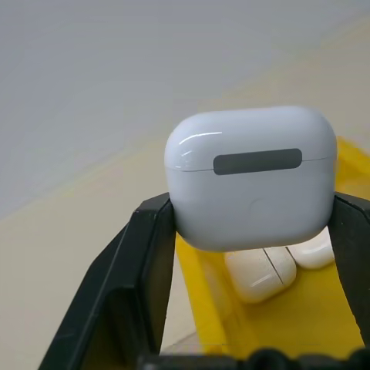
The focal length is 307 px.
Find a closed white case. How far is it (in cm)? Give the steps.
Pixel: (251, 177)
Edge pixels: (168, 185), (333, 173)
Size in the image = sqrt((333 - 168)**2 + (185 - 173)**2) = 165 px
Real size ~ 4.7 cm
Depth = focal length * real size / size in the image = 307 * 4.7 / 165 = 8.7 cm
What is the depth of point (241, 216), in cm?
8.8
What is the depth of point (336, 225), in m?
0.092
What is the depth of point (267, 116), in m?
0.085
